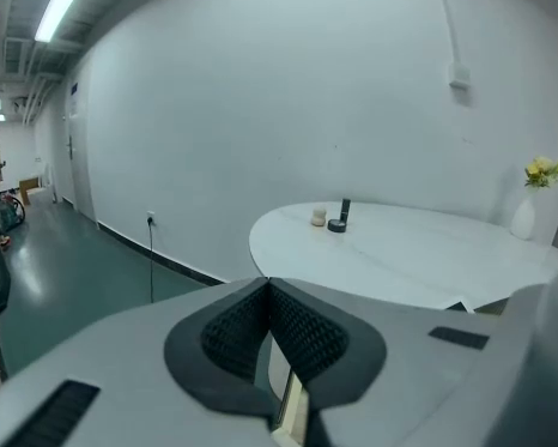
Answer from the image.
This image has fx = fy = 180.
Measured from the camera, the closer of the table at <414, 242> and pixel <132, 223> is the table at <414, 242>.
The depth of pixel <295, 199> is 845 mm.
Pixel <359, 242> lies at roughly 419 mm from the camera.
The camera depth at pixel <345, 288> is 280 mm.
From where the picture was taken, pixel <159, 47> is about 708 mm away.
